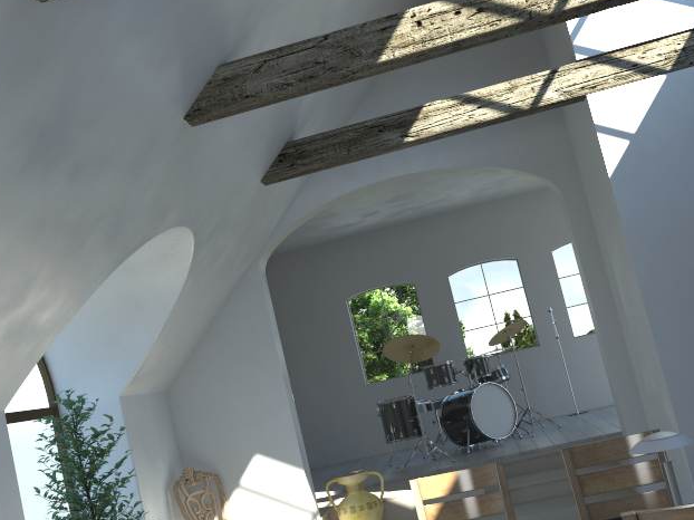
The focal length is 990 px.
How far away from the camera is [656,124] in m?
6.88

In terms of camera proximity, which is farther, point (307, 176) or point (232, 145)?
point (307, 176)

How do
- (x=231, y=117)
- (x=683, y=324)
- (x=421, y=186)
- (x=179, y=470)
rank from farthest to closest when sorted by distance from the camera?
(x=421, y=186) → (x=179, y=470) → (x=683, y=324) → (x=231, y=117)

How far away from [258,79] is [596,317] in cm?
401

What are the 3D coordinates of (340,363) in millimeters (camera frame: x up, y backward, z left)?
(-1401, -13443, 89)

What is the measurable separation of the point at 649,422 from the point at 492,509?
3.35 meters

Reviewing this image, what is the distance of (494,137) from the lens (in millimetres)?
8282

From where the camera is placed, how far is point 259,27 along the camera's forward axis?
5443mm

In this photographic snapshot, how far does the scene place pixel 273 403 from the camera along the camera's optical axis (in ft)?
27.2

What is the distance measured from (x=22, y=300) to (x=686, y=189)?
441 centimetres

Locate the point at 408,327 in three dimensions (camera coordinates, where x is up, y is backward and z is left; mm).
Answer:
(-914, -13483, -829)

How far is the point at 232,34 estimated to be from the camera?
5.17 m

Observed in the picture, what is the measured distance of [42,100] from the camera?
3.87 meters

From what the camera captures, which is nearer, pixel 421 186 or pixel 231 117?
pixel 231 117

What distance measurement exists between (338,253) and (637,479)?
899 centimetres

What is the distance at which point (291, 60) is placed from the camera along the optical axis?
5197 millimetres

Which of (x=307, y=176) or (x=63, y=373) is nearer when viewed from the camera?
(x=63, y=373)

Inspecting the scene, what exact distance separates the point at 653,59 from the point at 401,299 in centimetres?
699

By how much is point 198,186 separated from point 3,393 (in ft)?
5.65

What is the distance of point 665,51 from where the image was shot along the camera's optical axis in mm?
6932

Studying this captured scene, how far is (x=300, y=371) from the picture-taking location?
13502 millimetres

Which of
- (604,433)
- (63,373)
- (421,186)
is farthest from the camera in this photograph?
(421,186)

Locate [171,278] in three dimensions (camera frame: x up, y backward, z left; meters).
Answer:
(-0.13, -6.97, 1.25)
